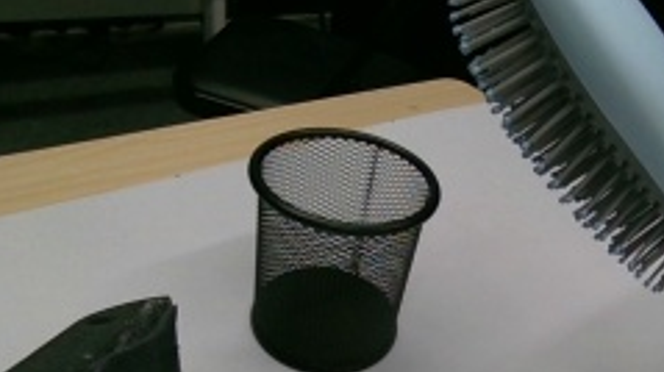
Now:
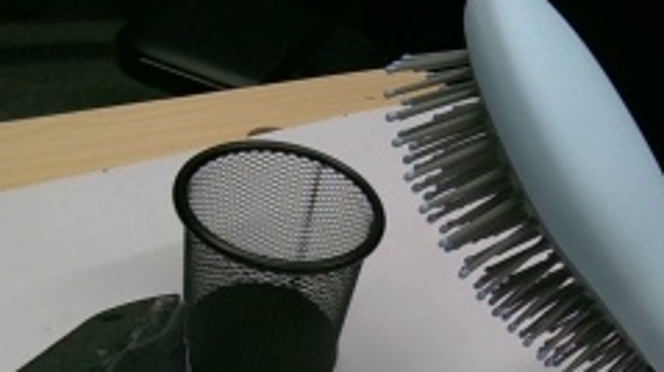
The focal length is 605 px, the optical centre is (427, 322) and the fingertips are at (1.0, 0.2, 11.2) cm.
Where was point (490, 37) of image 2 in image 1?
out of view
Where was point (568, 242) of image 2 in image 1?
[622, 126]
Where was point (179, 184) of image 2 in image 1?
[253, 164]
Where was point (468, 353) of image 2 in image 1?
[521, 320]
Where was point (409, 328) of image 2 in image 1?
[464, 301]
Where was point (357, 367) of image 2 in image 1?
[416, 337]
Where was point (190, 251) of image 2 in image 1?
[265, 223]
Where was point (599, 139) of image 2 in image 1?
[641, 41]
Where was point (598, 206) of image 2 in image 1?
[643, 95]
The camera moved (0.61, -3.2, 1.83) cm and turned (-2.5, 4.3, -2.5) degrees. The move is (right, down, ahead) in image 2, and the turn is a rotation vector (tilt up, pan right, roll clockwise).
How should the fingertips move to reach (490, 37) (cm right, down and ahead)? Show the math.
Same point in image 1: out of view, so can't triangulate
Estimated depth ~ 12.1 cm
Right of the camera = (x - centre x) * depth / focal length = (490 - 427) * 12.1 / 605 = 1.3 cm
Down from the camera = (y - centre y) * depth / focal length = (37 - 322) * 12.1 / 605 = -5.7 cm
Offset = (right, down, depth) - fingertips = (1.3, -5.7, 12.1) - (1.0, 0.2, 11.2) = (0.3, -5.9, 0.9) cm
Is that point where the fingertips would close? no
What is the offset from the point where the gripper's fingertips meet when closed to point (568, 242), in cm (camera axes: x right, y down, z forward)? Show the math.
Same point in image 1: (622, 126)
Lens distortion: small
With the camera's turn undone = (622, 126) rotated by (2.5, -4.3, 2.5) degrees = (584, 109)
Shift in y = 109 - 242 = -133 px
Pixels from centre = 109 - 322 = -213 px
Depth = (focal length * move down - pixels from centre * move ahead) / shift = (605 * (-3.2) - (-213) * 1.83) / (-133) = (-1936 - (-389.79)) / (-133) = -1546.21 / (-133) = 11.6 cm
Right of the camera = (x - centre x) * depth / focal length = (568 - 427) * 11.6 / 605 = 2.7 cm
Down from the camera = (y - centre y) * depth / focal length = (242 - 322) * 11.6 / 605 = -1.5 cm
Offset = (right, down, depth) - fingertips = (2.7, -1.5, 11.6) - (1.0, 0.2, 11.2) = (1.7, -1.7, 0.4) cm
Is that point where the fingertips would close? maybe
